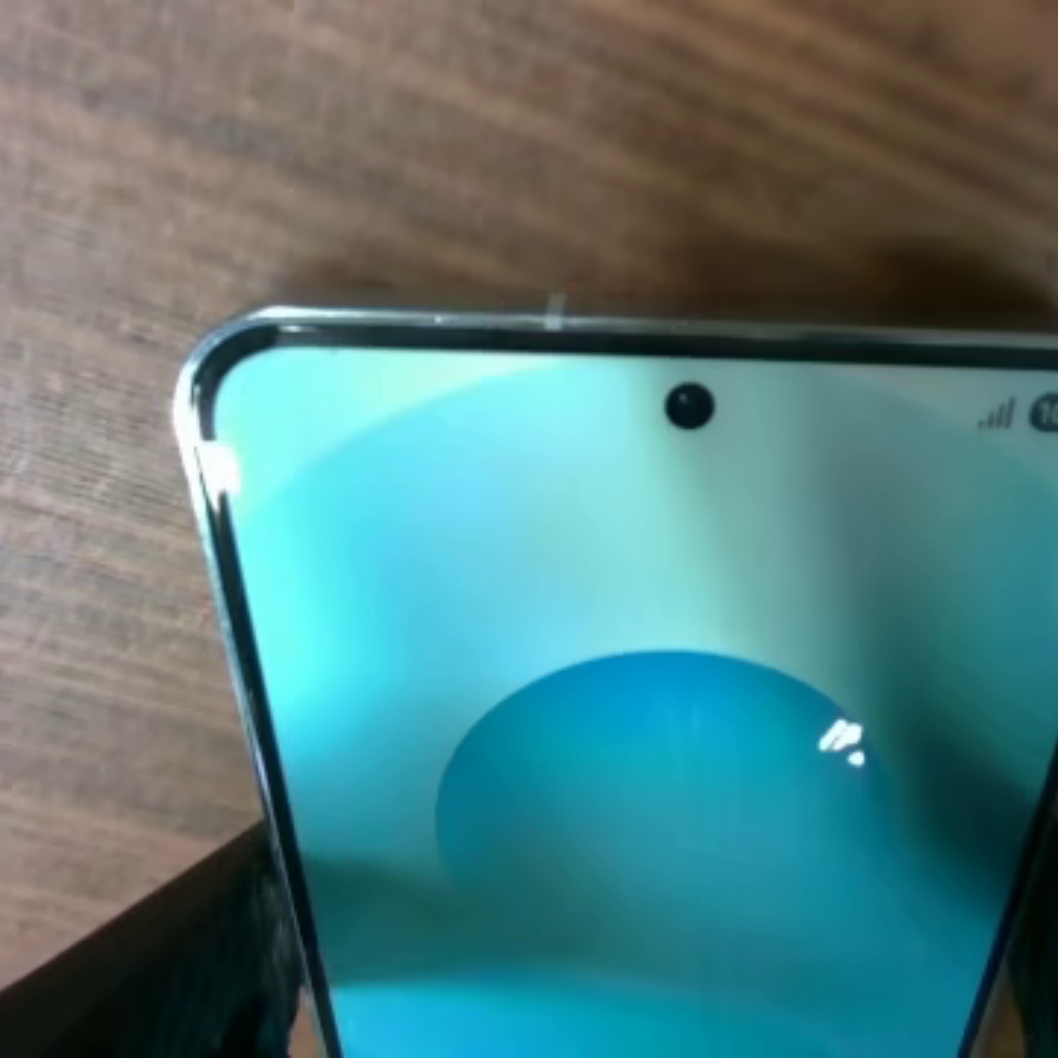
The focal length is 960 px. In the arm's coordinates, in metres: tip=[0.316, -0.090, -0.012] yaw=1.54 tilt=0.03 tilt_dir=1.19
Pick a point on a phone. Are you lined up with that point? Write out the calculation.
Phone: at (671, 736)
Going straight down, the gripper lands at: (662, 868)
Gap right in the picture: about 0.000 m
Gap up in the picture: about 0.022 m
Picture right, in the arm's axes = (cos(yaw), sin(yaw)) = (cos(1.54), sin(1.54)) = (0.031, 1.000)
Picture up, in the arm's axes = (-sin(yaw), cos(yaw)) = (-1.000, 0.031)
Move = gap right * picture right + gap up * picture up = 0.000 * (0.031, 1.000) + 0.022 * (-1.000, 0.031) = (-0.022, 0.001) m
Target = tip + move = (0.316, -0.090) + (-0.022, 0.001) = (0.294, -0.089) m
Length of the move = sqrt((-0.022)^2 + 0.001^2) = 0.022 m
Lined up (within 0.02 m)? 0.022 >= 0.02, so no
